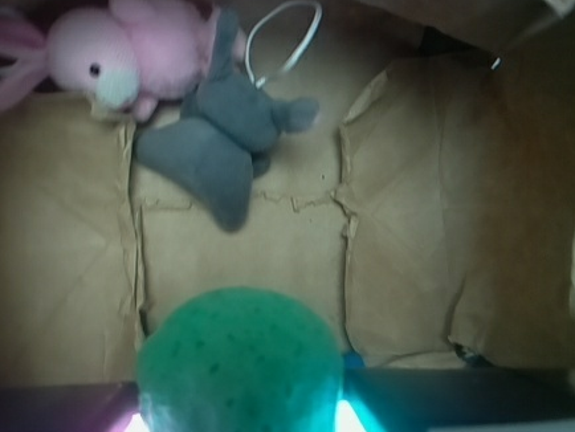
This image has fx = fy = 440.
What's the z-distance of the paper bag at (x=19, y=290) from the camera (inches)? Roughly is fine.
7 inches

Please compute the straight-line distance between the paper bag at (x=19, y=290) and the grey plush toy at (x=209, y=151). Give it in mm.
113 millimeters

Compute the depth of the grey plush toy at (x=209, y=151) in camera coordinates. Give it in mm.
184 millimeters

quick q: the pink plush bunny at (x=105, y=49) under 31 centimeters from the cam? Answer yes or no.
Yes

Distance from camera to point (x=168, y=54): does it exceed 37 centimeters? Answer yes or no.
No

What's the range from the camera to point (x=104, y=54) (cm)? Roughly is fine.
16 centimeters

